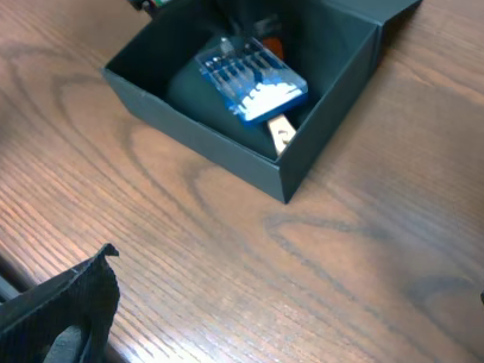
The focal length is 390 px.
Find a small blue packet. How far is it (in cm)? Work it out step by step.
Pixel: (262, 88)
Opposite edges: (224, 98), (277, 57)
Size in the image = √((277 - 224)² + (98 - 57)²) = 67 px
Physical size ≈ 7.0 cm
Distance = focal length · physical size / size in the image = 390 · 7.0 / 67 = 40.7 cm
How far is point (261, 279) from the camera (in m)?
0.332
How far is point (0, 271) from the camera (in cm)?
34.1
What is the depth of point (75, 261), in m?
0.344
